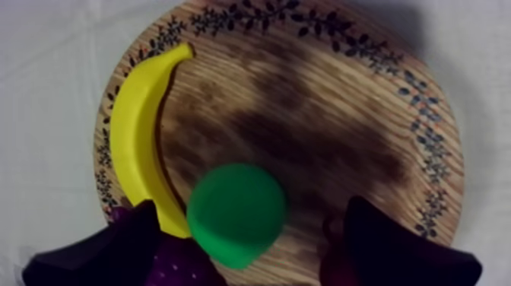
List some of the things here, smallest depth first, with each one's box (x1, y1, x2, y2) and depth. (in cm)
1. green toy fruit: [186, 164, 286, 269], 16.4 cm
2. round wooden plate: [94, 0, 463, 285], 18.6 cm
3. yellow toy banana: [110, 43, 193, 238], 20.0 cm
4. purple toy fruit: [145, 233, 227, 286], 21.4 cm

